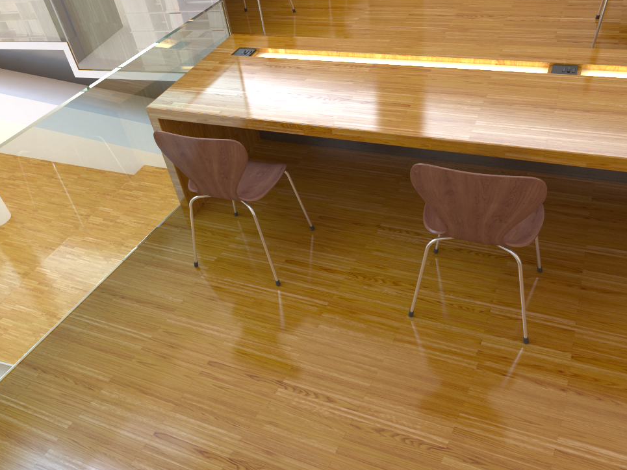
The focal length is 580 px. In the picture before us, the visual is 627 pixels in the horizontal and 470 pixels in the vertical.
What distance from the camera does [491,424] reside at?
1.81 m

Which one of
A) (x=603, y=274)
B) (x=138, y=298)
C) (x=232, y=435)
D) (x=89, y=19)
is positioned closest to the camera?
(x=232, y=435)

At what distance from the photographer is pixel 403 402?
1.90 meters

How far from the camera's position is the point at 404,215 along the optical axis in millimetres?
2609

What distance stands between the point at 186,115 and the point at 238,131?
2.29 feet

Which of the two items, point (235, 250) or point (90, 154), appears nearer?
point (90, 154)

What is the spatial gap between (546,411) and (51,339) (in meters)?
1.87

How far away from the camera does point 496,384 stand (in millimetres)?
1907

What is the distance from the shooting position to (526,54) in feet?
7.64

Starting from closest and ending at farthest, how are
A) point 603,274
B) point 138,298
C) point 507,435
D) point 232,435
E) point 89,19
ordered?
point 507,435
point 232,435
point 603,274
point 138,298
point 89,19

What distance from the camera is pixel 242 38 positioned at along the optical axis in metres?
2.86

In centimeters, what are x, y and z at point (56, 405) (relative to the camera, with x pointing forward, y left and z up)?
(208, 93, -62)

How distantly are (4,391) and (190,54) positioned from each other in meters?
1.65

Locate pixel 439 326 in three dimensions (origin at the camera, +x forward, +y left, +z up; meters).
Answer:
(2.12, -0.46, -0.34)

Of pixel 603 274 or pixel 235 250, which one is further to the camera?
pixel 235 250

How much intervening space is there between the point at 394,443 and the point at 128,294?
1.30 meters

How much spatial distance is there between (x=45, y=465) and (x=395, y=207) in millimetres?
1724

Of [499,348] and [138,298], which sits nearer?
[499,348]

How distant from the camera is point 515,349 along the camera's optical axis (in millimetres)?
1999

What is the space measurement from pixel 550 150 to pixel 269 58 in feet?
4.48

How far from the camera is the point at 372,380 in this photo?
1.98 m

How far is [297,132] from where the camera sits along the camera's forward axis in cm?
219

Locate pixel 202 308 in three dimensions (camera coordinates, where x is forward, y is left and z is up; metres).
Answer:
(2.34, 0.45, -0.30)
